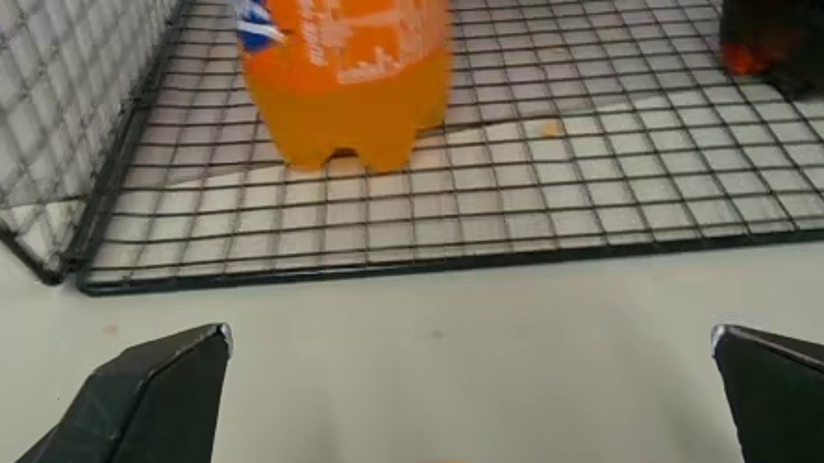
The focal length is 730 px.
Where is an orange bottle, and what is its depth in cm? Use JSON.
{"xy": [332, 6], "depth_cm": 17.7}
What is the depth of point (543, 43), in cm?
27.0
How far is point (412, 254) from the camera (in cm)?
19.5
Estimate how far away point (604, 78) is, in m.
0.249
